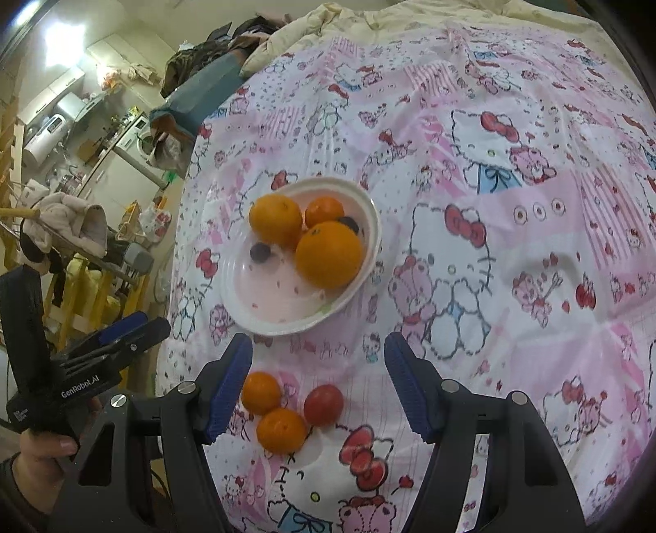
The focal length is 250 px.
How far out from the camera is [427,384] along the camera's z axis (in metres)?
0.076

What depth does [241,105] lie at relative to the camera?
17.96 inches

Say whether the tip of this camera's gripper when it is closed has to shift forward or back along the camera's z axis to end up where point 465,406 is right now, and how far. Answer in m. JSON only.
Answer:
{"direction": "back", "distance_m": 0.067}

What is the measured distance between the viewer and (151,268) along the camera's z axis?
162.1cm

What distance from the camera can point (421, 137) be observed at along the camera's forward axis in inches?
10.28

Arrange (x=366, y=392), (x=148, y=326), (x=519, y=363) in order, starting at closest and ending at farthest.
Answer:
(x=519, y=363)
(x=148, y=326)
(x=366, y=392)

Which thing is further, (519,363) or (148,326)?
(148,326)

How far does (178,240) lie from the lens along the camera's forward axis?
0.455 meters

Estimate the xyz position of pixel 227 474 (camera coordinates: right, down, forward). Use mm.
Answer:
(-92, 203, 184)

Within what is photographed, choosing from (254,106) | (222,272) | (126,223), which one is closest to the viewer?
(222,272)

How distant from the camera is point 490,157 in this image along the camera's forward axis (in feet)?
0.673

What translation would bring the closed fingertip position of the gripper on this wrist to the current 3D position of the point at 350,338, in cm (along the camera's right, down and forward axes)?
(2.7, 2.0, 8.5)

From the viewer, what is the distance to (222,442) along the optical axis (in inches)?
8.30

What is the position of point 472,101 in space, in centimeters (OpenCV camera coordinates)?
(20.9, -23.3, 23.6)

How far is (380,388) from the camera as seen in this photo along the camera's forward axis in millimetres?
181

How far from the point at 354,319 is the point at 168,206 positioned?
2288mm

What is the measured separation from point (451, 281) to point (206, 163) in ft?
1.636

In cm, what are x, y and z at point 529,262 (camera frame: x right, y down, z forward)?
(17.9, -0.9, 15.8)

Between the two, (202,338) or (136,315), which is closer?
(136,315)

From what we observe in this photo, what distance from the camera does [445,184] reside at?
0.216 metres

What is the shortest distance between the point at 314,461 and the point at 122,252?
7.585ft

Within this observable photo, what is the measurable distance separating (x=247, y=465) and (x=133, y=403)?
18.7 centimetres

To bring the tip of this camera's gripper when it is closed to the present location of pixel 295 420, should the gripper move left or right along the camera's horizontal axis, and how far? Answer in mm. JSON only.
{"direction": "left", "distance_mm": 20}

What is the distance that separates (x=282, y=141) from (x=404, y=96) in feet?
0.728

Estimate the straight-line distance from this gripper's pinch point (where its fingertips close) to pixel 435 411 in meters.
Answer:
0.074

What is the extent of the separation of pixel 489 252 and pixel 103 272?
1.941 m
